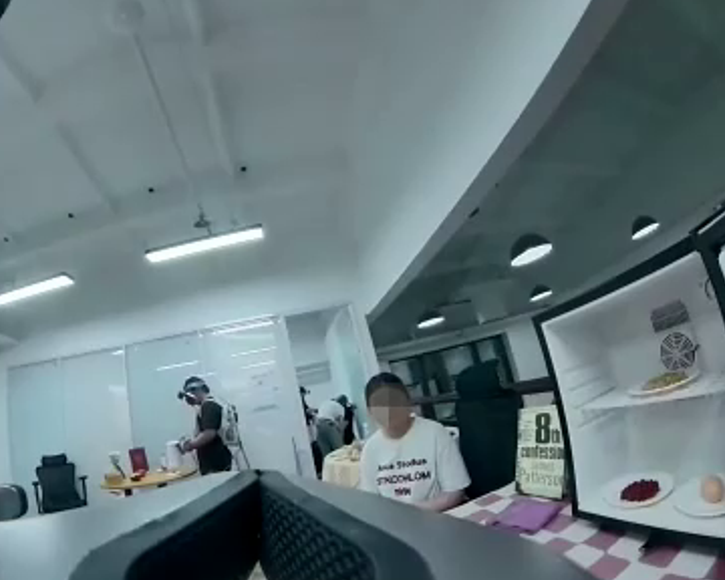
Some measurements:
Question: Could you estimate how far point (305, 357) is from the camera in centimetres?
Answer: 429 centimeters

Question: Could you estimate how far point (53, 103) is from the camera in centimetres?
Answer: 153 centimeters

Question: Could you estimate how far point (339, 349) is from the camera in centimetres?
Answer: 445 centimeters

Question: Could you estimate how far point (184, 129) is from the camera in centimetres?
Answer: 244 centimeters

